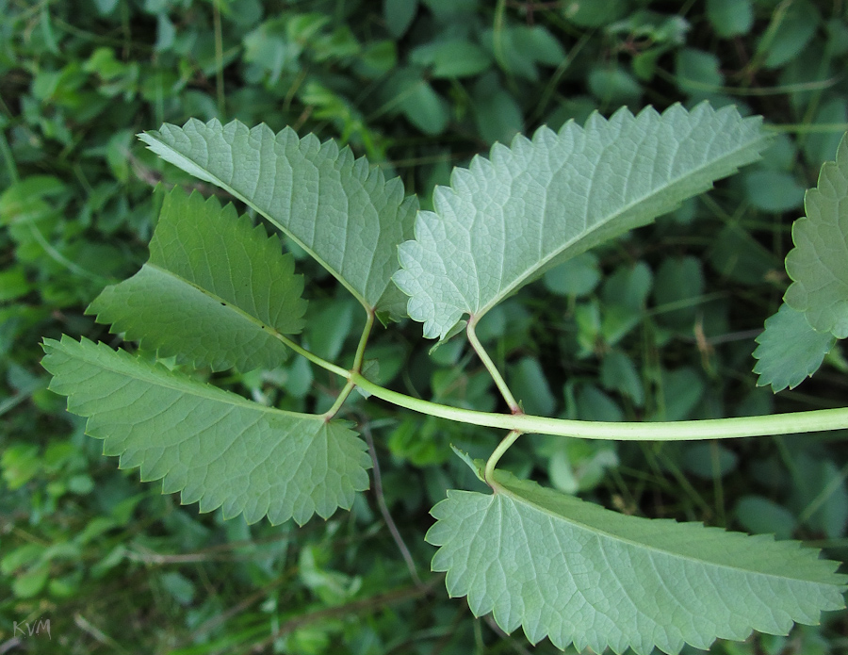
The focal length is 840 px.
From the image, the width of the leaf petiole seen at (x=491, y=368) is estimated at 0.1 cm.
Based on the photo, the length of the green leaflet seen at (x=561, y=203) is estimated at 4.0 cm.
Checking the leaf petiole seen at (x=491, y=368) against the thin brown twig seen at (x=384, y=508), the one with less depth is the leaf petiole.
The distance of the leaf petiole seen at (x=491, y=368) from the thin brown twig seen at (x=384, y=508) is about 6.8 cm.
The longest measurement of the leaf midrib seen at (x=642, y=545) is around 3.5 cm.
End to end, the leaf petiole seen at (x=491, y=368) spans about 1.1 cm.
